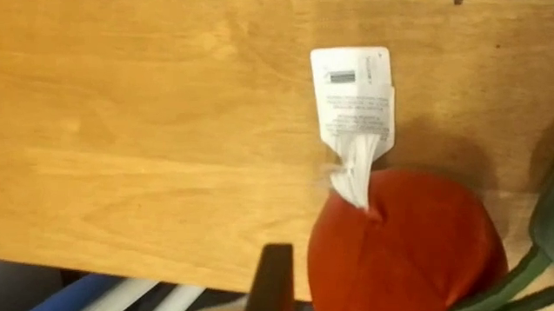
What depth would a depth sensor at the camera report for the point at [64, 215], in m? Just the number.

0.350

The point at [490, 122] and the point at [125, 167]: which one is nearer to the camera?

point at [490, 122]

What distance separates the point at [57, 250] from the camera, in m? Just the number.

0.363

How far away does the point at [120, 2] sit from the point where this was shot, in m? Just the number.

0.287

